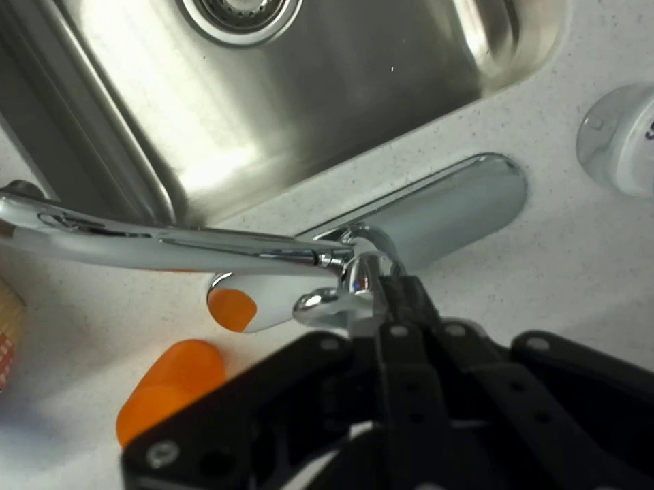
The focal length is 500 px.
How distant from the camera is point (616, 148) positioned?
32.0cm

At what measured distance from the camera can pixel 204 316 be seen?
0.396 meters

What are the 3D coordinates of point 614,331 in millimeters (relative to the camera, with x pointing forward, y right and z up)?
(431, 240, -73)

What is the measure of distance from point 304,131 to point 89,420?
330 millimetres

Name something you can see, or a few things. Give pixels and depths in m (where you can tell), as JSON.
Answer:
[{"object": "lever", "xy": [321, 303]}, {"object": "spout", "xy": [151, 246], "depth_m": 0.243}]

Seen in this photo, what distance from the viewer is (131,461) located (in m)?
0.082

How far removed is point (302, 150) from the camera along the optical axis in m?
0.499

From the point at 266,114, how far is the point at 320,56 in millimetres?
76

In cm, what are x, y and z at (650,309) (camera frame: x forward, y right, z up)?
(42.6, 26.7, -5.4)

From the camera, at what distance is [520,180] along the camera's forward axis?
0.371 metres

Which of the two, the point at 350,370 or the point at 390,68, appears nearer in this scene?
the point at 350,370

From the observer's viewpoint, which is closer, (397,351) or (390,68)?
(397,351)

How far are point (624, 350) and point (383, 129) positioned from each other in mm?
289

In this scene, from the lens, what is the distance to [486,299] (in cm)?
41.1

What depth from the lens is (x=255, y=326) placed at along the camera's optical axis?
39.6 centimetres

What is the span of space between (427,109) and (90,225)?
1.158 feet

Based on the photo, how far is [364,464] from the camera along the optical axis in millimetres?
87

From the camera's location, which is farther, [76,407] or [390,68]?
[390,68]
